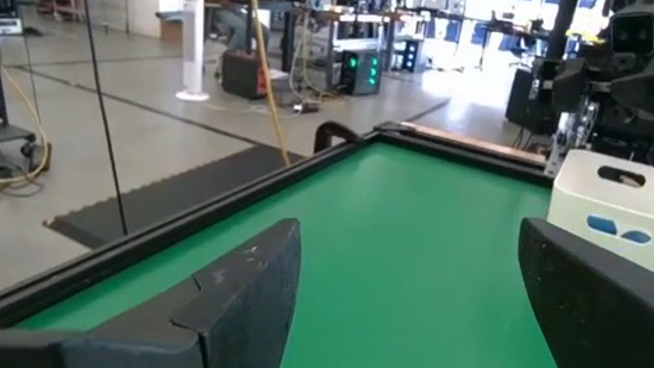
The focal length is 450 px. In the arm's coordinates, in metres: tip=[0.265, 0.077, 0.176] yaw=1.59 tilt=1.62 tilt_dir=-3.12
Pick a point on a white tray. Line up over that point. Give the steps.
White tray: pixel (622, 209)
Where the gripper would land: below the image
Gap right in the image ≈ 0.243 m
Gap up in the image ≈ 0.296 m
Image right, in the arm's axes = (cos(yaw), sin(yaw)) = (cos(1.59), sin(1.59)) = (-0.019, 1.000)
Image up, in the arm's axes = (-sin(yaw), cos(yaw)) = (-1.000, -0.019)
Move = gap right × image right + gap up × image up = 0.243 × (-0.019, 1.000) + 0.296 × (-1.000, -0.019) = (-0.301, 0.237) m
New position = tip + move = (0.265, 0.077) + (-0.301, 0.237) = (-0.036, 0.314) m
Distance to move = √((-0.301)² + 0.237²) = 0.383 m
Lined up before the move (within 0.02 m)? 0.383 ≥ 0.02, so no
